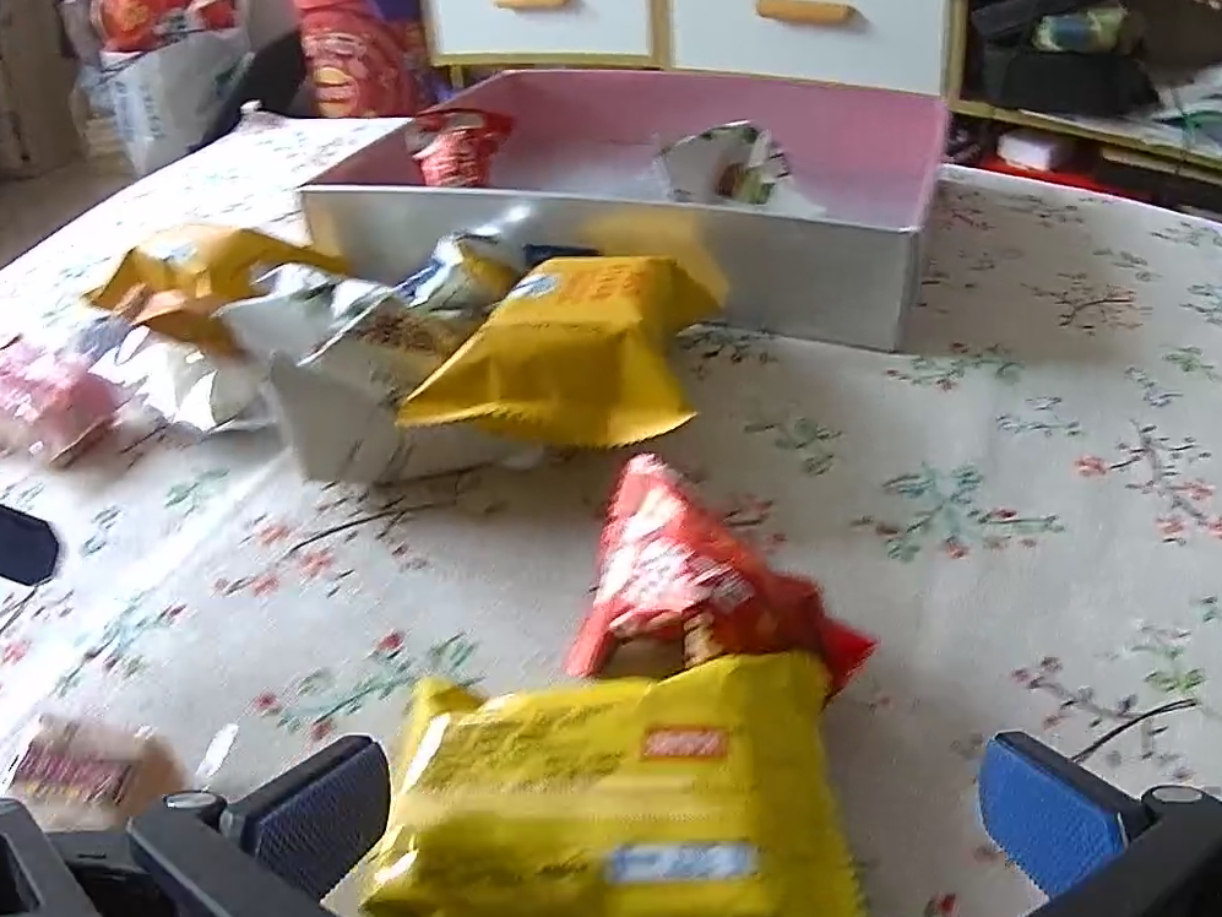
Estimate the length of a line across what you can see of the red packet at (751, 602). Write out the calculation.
Actual size ≈ 5.8 cm
Opposite edges: (597, 562), (856, 630)
Apparent size = sqrt((856 - 597)^2 + (630 - 562)^2) = 268 px
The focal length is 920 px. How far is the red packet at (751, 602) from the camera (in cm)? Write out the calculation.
Distance = focal length * actual size / apparent size = 920 * 5.8 / 268 = 19.9 cm
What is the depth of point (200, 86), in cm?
145.6
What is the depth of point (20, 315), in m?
0.40
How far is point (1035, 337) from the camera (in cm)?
31.5
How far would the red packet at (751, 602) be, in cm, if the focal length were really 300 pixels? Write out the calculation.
Distance = focal length * actual size / apparent size = 300 * 5.8 / 268 = 6.5 cm
